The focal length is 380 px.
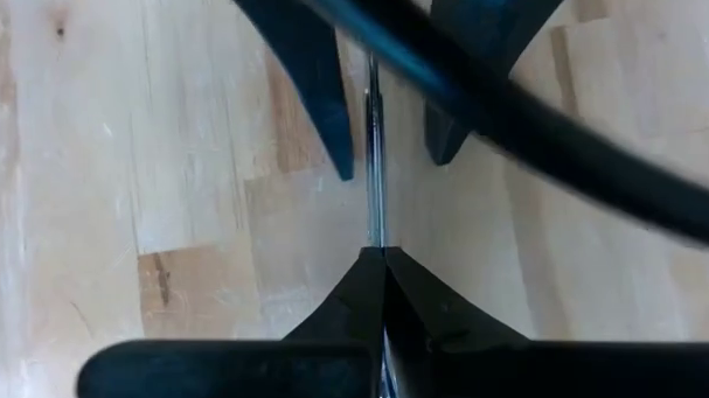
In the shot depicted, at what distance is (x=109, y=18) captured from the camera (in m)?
0.143

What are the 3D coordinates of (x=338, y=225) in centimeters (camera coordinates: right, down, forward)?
(-0.6, 0.9, 12.8)

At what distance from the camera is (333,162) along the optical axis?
4.85 inches

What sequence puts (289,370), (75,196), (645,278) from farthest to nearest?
1. (75,196)
2. (645,278)
3. (289,370)

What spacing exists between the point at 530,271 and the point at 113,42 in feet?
0.562

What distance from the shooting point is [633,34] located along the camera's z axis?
12.3cm

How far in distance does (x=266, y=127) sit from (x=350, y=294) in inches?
3.14

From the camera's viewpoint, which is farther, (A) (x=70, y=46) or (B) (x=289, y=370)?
(A) (x=70, y=46)

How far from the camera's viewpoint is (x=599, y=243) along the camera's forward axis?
0.119m

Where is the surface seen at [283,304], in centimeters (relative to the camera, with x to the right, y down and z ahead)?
(-2.4, 3.6, 12.8)

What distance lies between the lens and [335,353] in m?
0.034

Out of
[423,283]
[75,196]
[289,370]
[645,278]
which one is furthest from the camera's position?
[75,196]

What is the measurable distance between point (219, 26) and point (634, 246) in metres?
0.160

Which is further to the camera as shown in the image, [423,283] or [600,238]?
[600,238]

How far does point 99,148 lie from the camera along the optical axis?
140mm

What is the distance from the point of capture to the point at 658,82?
0.396 feet

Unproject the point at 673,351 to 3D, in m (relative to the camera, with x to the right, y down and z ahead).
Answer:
(0.030, 0.014, 0.035)

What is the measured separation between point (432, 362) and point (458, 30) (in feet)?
0.232

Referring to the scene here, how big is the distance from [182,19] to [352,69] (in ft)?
0.222

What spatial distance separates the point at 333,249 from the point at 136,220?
7.3cm

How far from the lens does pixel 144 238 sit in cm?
13.5

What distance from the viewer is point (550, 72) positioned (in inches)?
4.90
